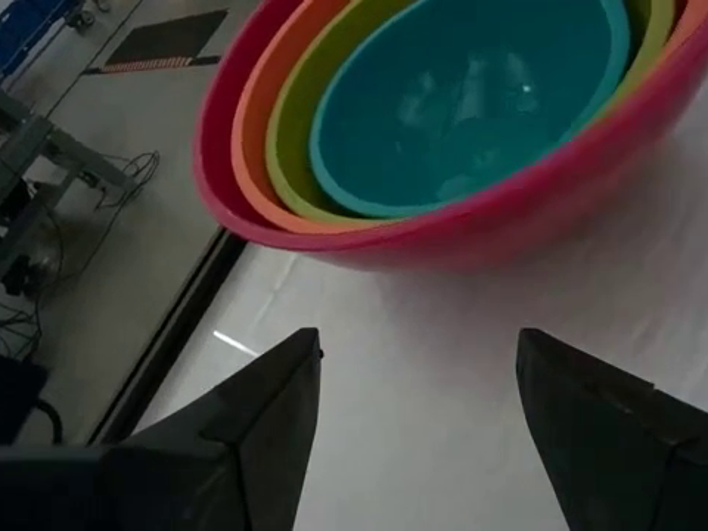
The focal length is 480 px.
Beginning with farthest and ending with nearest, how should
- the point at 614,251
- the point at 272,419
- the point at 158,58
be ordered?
the point at 158,58
the point at 614,251
the point at 272,419

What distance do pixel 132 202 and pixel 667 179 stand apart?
2416mm

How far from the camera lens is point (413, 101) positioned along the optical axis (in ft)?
0.911

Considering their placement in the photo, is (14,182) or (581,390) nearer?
(581,390)

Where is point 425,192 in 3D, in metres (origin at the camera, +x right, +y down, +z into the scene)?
(0.041, -0.041, 0.268)

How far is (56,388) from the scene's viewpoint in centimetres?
187.1

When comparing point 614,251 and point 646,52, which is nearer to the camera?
point 646,52

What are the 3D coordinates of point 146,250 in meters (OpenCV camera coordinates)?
(-0.856, -0.064, 2.036)

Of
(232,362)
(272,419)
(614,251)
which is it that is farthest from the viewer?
(232,362)

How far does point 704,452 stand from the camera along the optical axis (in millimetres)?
54

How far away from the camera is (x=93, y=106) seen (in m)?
3.287

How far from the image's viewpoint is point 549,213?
0.162 meters

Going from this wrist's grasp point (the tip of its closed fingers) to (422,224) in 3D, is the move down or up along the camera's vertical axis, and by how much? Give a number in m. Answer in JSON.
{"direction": "up", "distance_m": 0.033}

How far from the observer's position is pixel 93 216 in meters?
2.451

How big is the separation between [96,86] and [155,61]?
0.699 m

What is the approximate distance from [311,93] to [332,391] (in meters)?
0.169

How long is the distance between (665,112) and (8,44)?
488.1cm

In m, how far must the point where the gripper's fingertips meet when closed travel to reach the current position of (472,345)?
0.138

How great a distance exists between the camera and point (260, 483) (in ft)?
0.221

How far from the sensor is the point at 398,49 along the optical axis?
27.3 cm

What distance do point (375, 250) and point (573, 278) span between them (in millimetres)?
115

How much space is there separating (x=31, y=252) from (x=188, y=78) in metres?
1.206

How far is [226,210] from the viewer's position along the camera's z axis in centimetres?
21.0

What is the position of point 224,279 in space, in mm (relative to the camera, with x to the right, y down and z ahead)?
(-97, 11, 370)

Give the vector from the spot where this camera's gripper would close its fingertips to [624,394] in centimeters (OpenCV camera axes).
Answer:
(2.4, 0.0, -3.8)

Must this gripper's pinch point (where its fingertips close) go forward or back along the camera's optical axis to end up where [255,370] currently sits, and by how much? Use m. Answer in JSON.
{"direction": "back", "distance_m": 0.026}
